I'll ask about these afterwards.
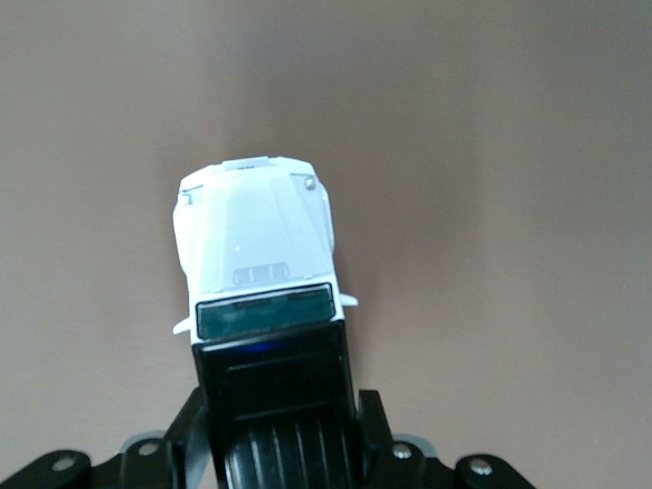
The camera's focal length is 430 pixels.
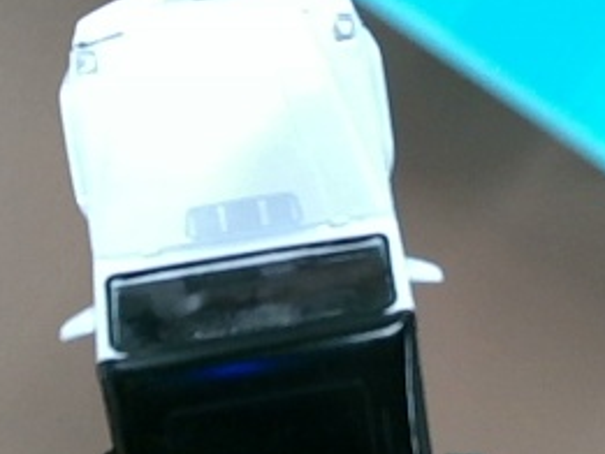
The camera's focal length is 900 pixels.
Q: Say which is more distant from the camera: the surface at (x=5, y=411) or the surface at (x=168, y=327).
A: The surface at (x=5, y=411) is the farther one.
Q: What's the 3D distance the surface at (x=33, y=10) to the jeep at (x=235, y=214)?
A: Just about 20.2 cm.
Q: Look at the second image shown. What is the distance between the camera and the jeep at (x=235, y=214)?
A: Somewhere near 13.0 cm.
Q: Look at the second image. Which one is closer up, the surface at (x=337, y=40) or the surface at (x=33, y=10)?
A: The nearer one is the surface at (x=337, y=40).
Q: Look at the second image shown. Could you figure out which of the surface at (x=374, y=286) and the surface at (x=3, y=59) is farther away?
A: That's the surface at (x=3, y=59).
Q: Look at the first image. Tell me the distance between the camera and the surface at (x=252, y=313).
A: It's about 12.4 cm away.
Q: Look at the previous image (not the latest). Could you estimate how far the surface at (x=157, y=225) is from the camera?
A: 19.7 cm or so.
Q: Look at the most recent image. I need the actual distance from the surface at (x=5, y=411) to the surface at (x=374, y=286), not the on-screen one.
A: Around 25.3 cm, point to point.
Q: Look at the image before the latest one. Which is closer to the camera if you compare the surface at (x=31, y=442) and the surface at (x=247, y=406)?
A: It's the surface at (x=247, y=406).
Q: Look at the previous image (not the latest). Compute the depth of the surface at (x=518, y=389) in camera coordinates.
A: About 22.4 cm.
